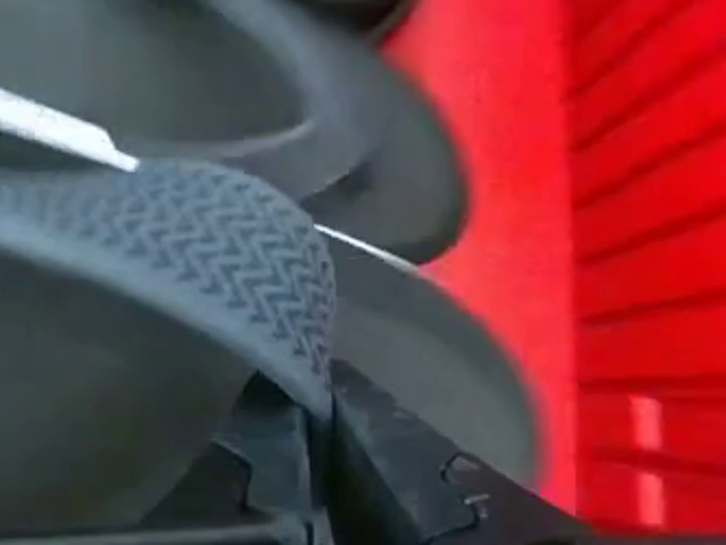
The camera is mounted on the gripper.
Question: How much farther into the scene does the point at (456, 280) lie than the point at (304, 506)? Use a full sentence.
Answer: The extra depth of the point at (456, 280) over the point at (304, 506) is 32.9cm.

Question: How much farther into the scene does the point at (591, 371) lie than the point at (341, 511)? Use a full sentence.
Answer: The extra depth of the point at (591, 371) over the point at (341, 511) is 29.1cm.

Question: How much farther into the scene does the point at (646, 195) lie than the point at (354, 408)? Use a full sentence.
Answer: The extra depth of the point at (646, 195) over the point at (354, 408) is 25.2cm.

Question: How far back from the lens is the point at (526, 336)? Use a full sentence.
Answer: The distance between the camera and the point at (526, 336) comes out to 39.4cm.

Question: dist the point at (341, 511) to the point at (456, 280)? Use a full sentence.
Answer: In the real scene, the point at (341, 511) and the point at (456, 280) are separated by 31.0cm, point to point.

